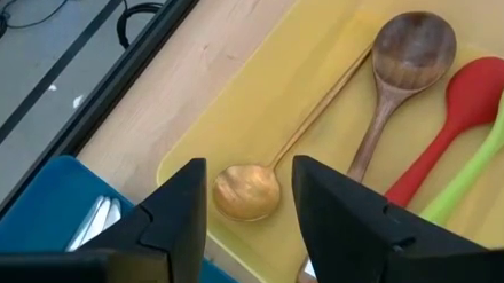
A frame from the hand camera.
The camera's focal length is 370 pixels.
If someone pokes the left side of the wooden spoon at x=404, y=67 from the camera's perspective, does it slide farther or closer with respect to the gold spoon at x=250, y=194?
Farther.
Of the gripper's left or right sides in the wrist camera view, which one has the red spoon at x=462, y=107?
Right.
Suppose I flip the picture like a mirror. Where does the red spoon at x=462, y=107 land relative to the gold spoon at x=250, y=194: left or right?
Left.
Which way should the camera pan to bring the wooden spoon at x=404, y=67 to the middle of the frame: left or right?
Right.
